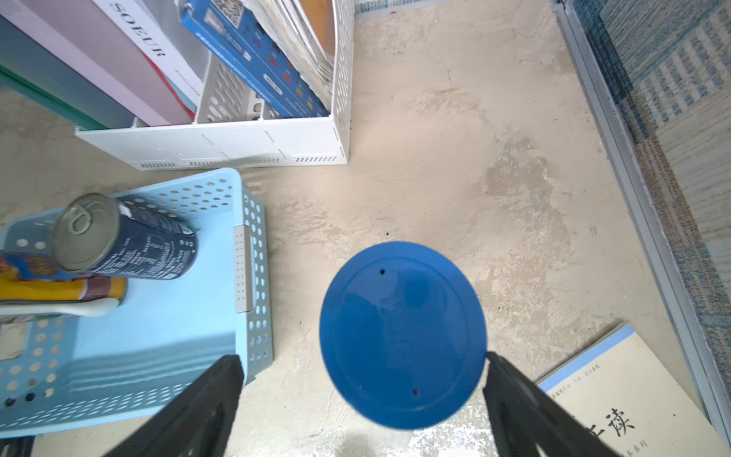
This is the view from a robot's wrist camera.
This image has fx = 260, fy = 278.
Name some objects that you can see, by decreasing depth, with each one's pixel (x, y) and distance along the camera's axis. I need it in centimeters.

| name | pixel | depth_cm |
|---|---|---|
| white plastic basket | [205, 144] | 32.8 |
| light blue plastic basket | [129, 361] | 32.3 |
| cream book | [617, 388] | 25.2 |
| dark blue tin can | [99, 234] | 25.2 |
| white book | [154, 26] | 25.1 |
| blue book | [231, 31] | 23.6 |
| pink book | [78, 32] | 22.4 |

